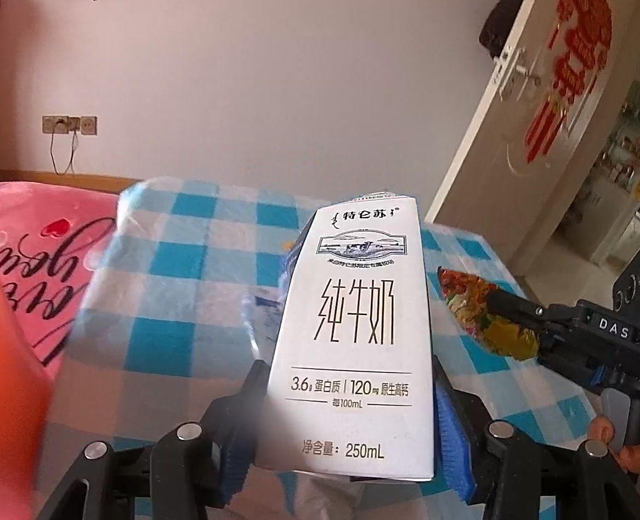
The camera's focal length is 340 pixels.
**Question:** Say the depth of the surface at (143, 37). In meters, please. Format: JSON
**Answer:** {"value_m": 1.018}

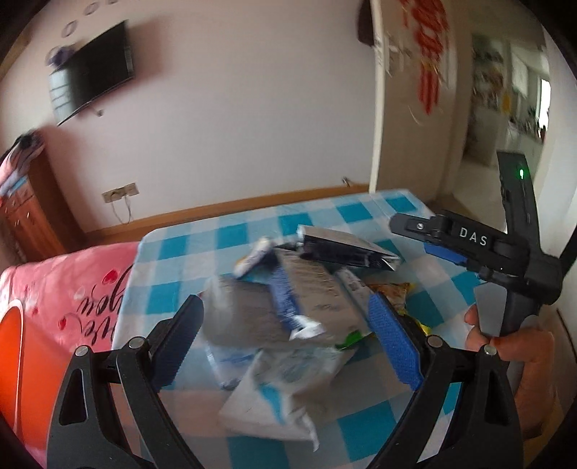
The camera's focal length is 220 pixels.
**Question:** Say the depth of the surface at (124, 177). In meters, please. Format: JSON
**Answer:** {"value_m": 1.214}

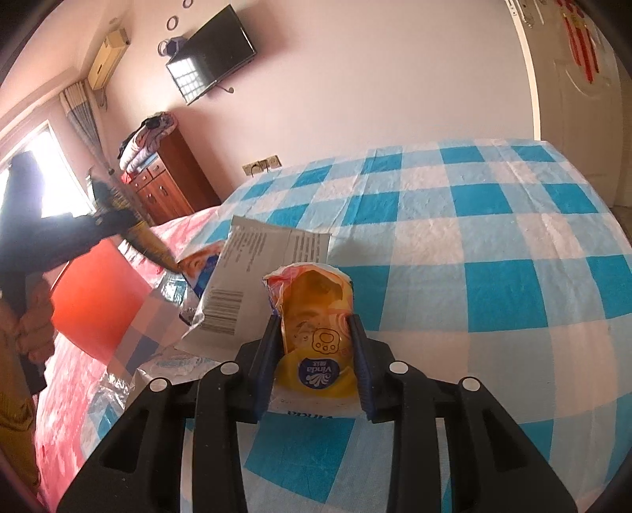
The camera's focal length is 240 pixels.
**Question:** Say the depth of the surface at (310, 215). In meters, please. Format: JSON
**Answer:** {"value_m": 0.280}

